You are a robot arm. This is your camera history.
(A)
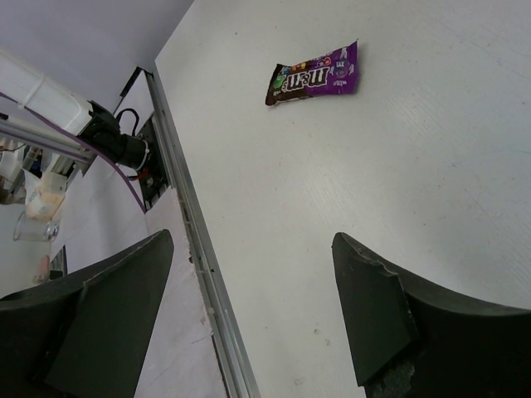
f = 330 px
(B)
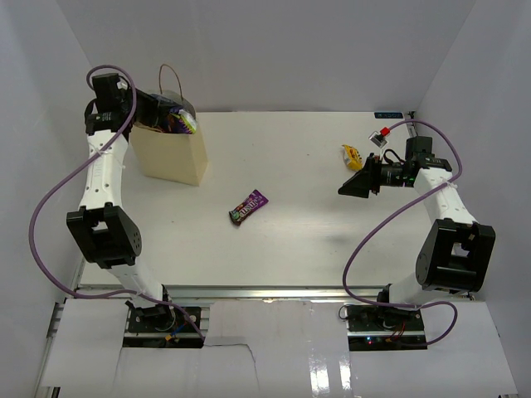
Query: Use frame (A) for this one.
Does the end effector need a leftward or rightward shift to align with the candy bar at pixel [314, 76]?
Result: Right.
